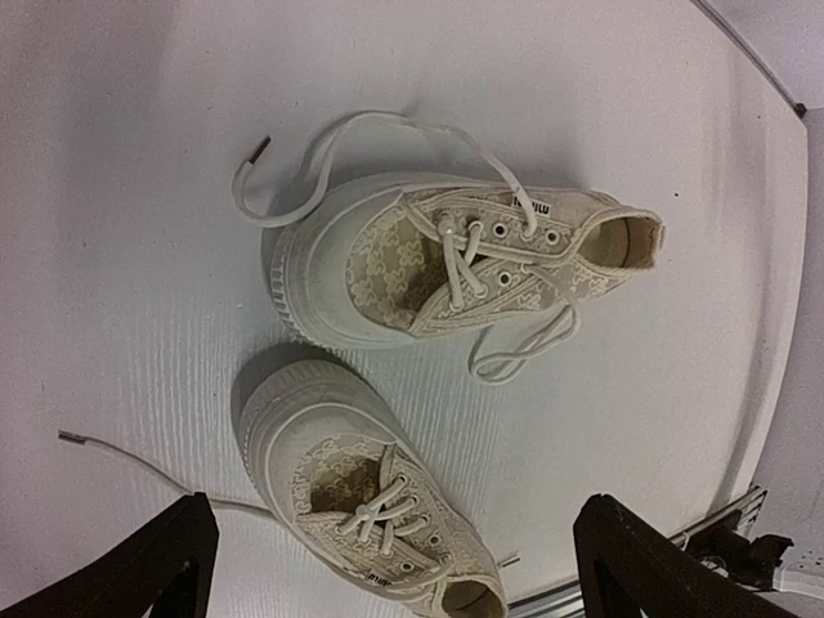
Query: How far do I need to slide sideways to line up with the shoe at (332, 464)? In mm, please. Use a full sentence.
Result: The left-right offset of the shoe at (332, 464) with respect to the end effector is 38 millimetres left.
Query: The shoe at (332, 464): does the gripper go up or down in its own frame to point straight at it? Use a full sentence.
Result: In the gripper's own frame, pointing straight at the shoe at (332, 464) requires the gripper to move down.
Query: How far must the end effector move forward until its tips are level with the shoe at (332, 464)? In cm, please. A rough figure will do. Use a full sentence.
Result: The approach depth from the fingertips to the shoe at (332, 464) is about 10 centimetres.
